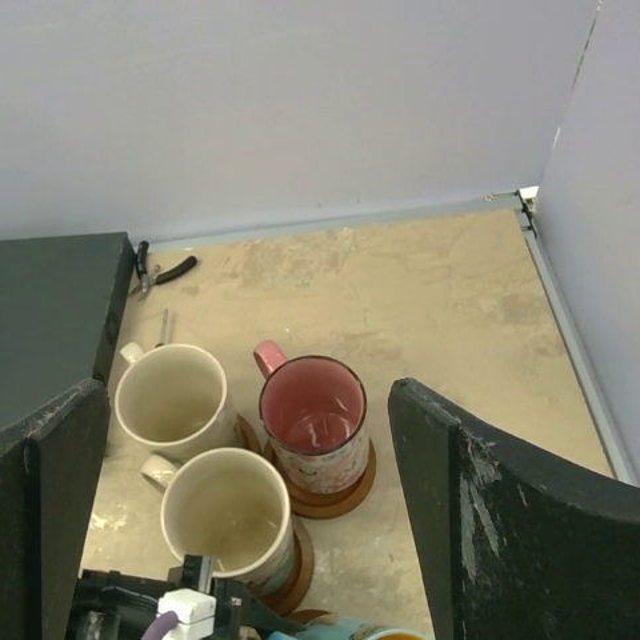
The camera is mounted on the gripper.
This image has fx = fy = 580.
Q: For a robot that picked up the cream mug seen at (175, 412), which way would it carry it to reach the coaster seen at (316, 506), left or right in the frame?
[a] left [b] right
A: [b]
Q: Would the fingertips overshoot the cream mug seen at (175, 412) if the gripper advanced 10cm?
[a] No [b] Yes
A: [a]
